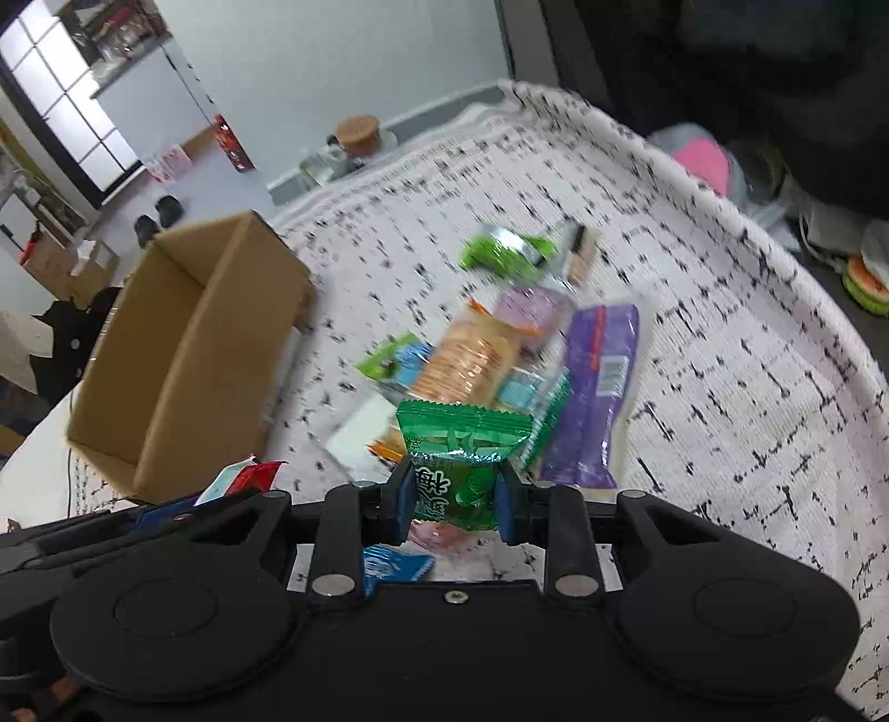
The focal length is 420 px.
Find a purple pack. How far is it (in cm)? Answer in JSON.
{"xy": [603, 334], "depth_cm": 22.1}
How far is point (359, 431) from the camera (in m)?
0.243
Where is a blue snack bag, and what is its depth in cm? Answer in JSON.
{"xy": [384, 565], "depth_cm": 19.7}
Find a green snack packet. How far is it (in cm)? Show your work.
Pixel: (458, 445)
Opposite edges: (447, 521), (466, 405)
Apparent span = √((466 - 447)² + (521 - 405)²) = 118 px
Actual span ≈ 3.9 cm
Distance = focal length × actual span / apparent span = 420 × 3.9 / 118 = 13.9 cm
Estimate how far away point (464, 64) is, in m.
1.133
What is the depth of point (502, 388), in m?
0.223
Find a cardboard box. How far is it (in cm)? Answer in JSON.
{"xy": [177, 379], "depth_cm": 20.3}
